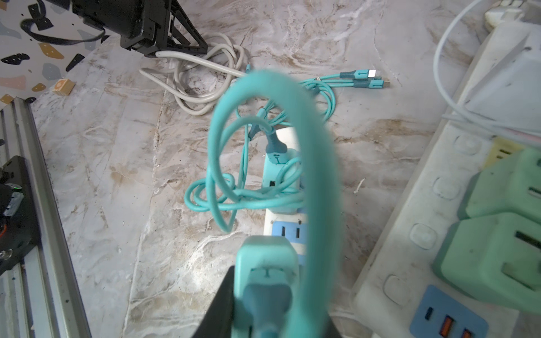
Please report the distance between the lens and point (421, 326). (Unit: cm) 12.4 cm.
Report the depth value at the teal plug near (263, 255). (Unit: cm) 7.5 cm.
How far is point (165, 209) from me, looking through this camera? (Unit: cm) 23.9 cm.
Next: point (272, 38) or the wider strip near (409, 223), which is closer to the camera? The wider strip near (409, 223).
